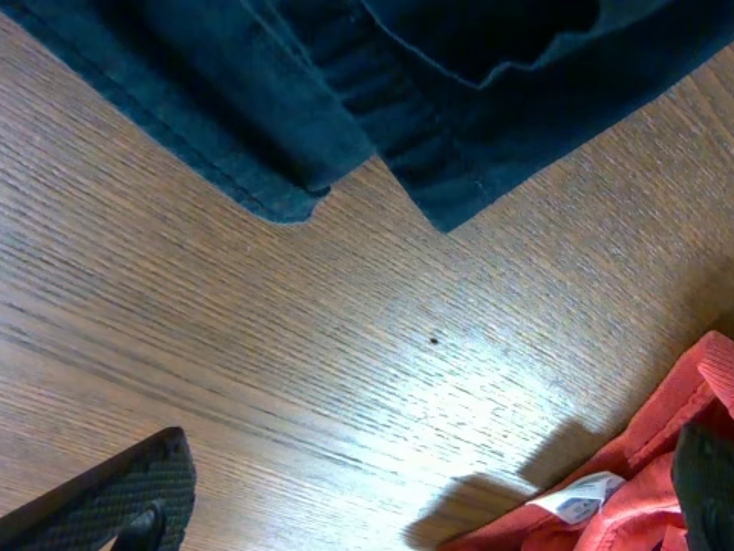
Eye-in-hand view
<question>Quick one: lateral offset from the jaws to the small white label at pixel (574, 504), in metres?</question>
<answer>Should be 0.057 m to the right.</answer>
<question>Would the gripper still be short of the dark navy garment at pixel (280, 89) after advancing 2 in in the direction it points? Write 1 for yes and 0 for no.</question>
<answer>0</answer>
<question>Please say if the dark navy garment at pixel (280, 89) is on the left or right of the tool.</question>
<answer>The dark navy garment at pixel (280, 89)? left.</answer>
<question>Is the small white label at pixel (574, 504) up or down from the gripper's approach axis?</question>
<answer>Shift down.</answer>
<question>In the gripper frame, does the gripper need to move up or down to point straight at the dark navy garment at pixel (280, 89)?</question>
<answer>Go up.</answer>
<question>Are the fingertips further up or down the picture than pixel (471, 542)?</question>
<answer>In the picture, the fingertips appear further up.</answer>
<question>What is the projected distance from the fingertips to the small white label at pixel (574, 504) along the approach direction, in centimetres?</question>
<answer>7.1 cm in the pointing direction.</answer>
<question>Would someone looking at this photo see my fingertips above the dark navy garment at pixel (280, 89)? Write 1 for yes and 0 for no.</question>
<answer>0.</answer>
